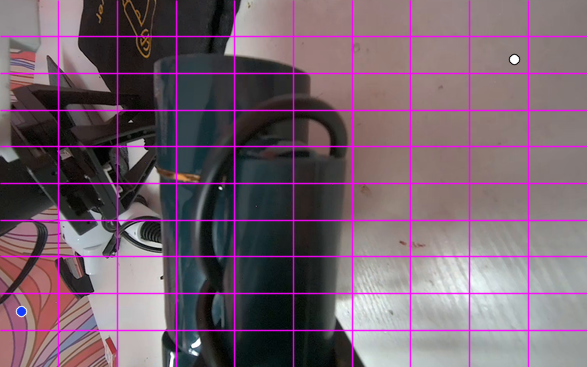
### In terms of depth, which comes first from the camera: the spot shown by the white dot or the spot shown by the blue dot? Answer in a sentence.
That's the spot shown by the white dot.

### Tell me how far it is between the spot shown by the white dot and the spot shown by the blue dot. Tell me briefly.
Around 94.9 cm.

